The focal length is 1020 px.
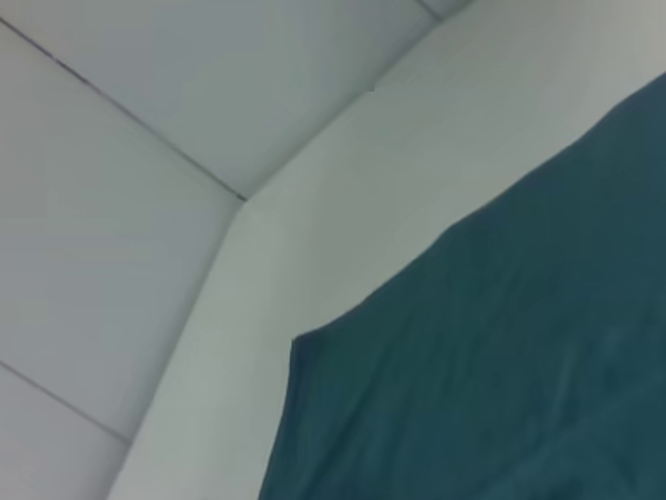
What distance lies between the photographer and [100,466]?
1.04 metres

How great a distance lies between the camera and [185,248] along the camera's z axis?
124.2 cm

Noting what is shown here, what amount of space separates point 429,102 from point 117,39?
41.4cm

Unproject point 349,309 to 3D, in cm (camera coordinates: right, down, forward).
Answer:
(1.3, 4.6, 79.3)

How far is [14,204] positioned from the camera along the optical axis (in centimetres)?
111.8

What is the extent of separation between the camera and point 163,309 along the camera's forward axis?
1.18 metres

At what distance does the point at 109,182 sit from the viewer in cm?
120.6

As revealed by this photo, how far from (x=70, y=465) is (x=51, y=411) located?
59 millimetres

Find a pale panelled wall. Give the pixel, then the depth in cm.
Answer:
[31, 127], 116.7 cm

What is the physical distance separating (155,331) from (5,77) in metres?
0.34

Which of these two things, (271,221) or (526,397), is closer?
(526,397)

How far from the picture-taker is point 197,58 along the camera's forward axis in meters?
1.17

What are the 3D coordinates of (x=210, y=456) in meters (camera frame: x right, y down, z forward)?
(-0.102, 0.174, 0.851)

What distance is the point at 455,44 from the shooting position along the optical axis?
3.247 feet

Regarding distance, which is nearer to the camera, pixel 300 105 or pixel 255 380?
pixel 255 380

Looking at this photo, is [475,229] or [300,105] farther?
[300,105]

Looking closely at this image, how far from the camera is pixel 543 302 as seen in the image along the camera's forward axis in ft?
1.85

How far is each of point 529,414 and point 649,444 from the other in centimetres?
8.8
